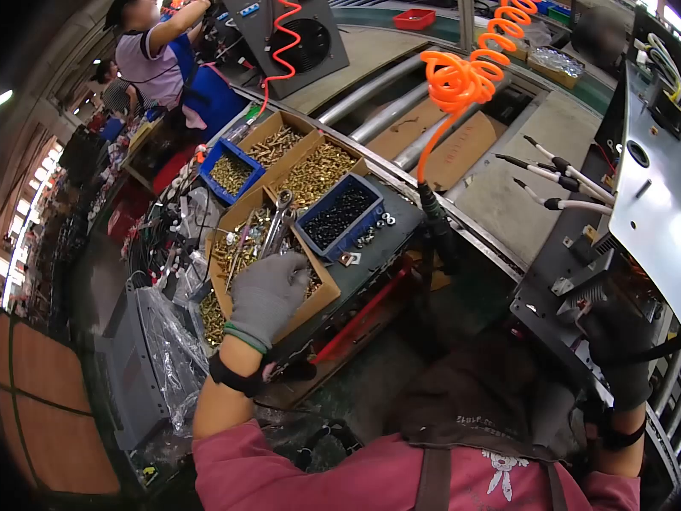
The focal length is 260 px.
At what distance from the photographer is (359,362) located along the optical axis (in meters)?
1.105

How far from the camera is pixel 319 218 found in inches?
18.39

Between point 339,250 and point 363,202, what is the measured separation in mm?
93

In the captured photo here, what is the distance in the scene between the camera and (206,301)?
48.3 centimetres

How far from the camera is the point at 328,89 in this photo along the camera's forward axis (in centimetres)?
71.2

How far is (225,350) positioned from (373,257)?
27.4cm

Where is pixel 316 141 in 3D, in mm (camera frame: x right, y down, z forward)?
(-54, -245, 526)

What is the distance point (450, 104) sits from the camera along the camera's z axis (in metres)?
0.237

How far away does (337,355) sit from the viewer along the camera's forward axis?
775 mm

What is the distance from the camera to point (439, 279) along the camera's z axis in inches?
39.76

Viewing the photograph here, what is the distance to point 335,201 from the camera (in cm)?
47.3

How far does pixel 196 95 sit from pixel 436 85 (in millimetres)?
936

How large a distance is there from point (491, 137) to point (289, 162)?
0.575 metres

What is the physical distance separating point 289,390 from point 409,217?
0.692 m

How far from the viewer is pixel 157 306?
430 millimetres

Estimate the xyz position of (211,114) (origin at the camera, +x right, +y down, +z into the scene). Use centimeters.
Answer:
(-48.8, -51.9, 78.4)

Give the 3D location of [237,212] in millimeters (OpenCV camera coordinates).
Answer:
(-213, -88, 507)

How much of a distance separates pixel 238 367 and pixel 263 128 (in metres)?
0.564
